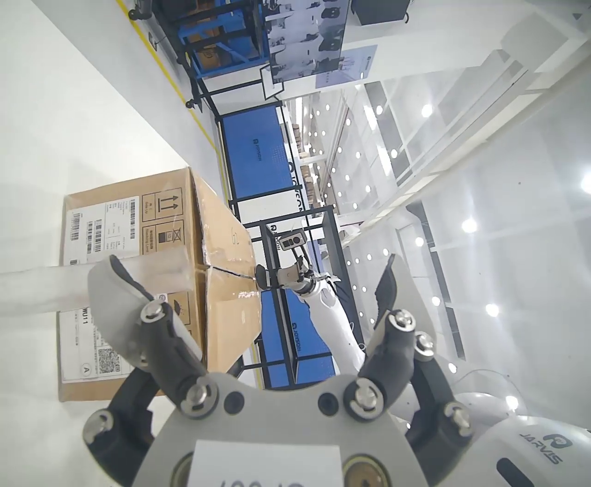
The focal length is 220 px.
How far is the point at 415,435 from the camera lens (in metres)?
0.07

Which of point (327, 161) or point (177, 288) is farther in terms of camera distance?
point (327, 161)

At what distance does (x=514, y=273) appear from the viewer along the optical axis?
3399 mm

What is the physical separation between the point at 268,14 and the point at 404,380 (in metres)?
2.82

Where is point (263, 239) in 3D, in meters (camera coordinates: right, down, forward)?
(-0.091, -0.041, 1.087)

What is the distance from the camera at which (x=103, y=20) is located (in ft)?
4.10

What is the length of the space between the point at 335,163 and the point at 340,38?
13.876ft

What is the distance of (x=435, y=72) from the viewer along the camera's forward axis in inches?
143.76

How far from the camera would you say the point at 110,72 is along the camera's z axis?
4.237 feet

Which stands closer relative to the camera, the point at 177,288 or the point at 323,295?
the point at 177,288

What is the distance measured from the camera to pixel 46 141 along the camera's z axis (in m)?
0.24

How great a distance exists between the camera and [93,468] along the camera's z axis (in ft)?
0.70

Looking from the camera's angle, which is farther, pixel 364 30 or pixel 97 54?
pixel 364 30

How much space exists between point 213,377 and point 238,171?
3.65m

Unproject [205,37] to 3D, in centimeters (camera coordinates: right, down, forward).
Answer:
(-86.3, -235.8, 232.7)

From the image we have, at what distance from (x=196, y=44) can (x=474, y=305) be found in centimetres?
587.8

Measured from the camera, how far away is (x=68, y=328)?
22.0 cm

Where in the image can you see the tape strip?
(51, 283)
